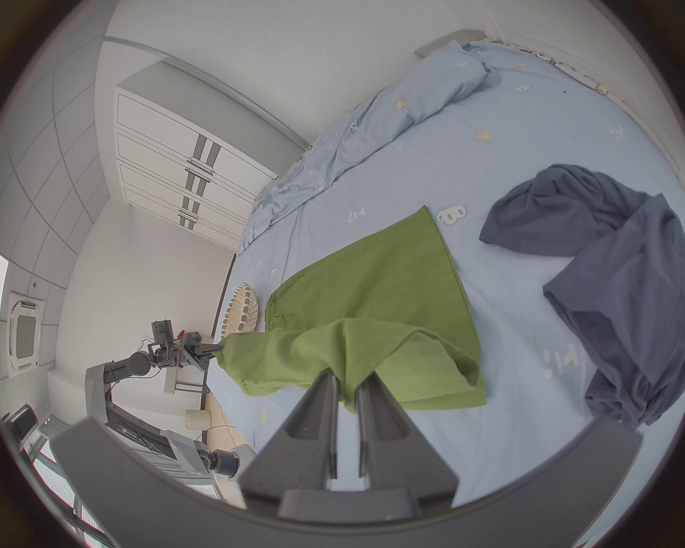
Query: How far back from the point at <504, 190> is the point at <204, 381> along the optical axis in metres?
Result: 2.398 meters
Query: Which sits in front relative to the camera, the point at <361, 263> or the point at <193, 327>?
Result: the point at <361, 263>
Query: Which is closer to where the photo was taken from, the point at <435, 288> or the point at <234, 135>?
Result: the point at <435, 288>
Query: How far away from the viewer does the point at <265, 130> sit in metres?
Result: 1.212 meters
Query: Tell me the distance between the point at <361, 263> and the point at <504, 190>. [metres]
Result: 0.277 meters
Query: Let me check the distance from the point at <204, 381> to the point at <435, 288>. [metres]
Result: 4.056 meters
